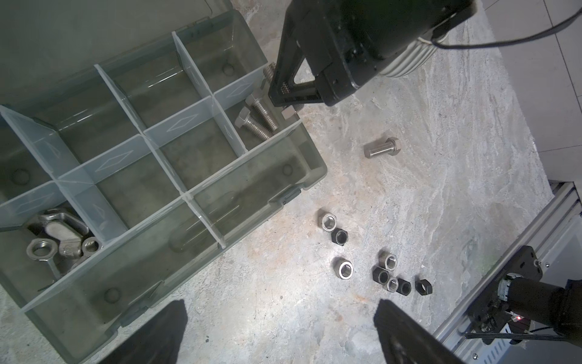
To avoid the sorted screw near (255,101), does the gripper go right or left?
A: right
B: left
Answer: A: right
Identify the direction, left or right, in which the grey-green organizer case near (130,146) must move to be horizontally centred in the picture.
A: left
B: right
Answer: B: right
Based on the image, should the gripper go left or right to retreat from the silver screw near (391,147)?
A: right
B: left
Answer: B: left
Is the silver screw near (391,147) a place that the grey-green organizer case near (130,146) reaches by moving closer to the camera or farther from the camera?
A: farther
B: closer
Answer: A: farther
